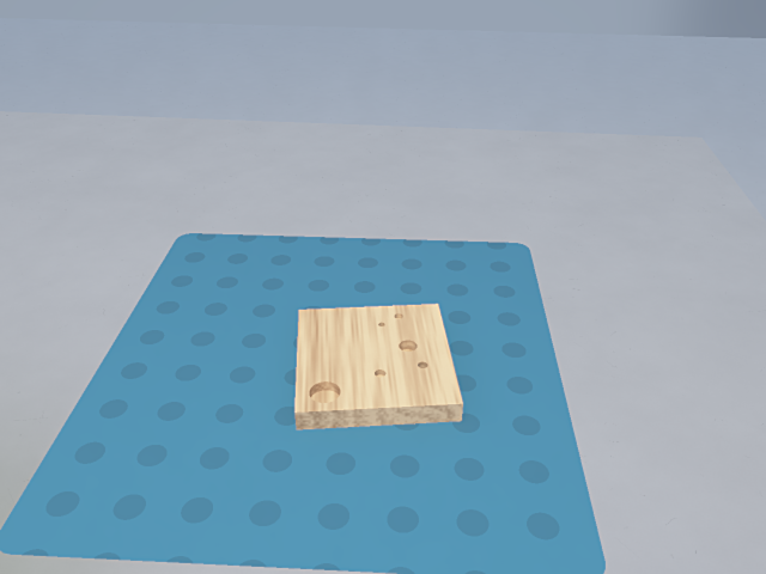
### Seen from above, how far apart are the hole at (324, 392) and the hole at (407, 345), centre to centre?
2.7 inches

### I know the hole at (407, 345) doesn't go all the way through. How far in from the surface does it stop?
0.3 inches

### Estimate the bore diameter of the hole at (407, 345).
0.5 inches

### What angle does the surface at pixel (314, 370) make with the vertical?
90°

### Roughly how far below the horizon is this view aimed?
34°

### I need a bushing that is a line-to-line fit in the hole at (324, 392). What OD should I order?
0.8 inches

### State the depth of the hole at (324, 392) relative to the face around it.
0.3 inches

